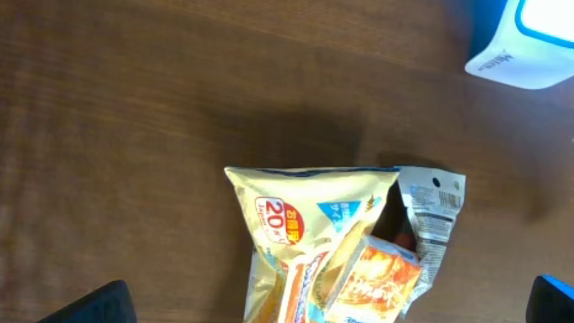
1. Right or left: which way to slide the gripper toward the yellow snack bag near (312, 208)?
Left.
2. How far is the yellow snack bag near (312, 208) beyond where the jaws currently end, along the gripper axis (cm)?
17 cm.
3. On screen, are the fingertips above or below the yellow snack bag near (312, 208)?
Below.
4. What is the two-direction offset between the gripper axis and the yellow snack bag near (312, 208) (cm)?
2 cm to the left, 8 cm down.
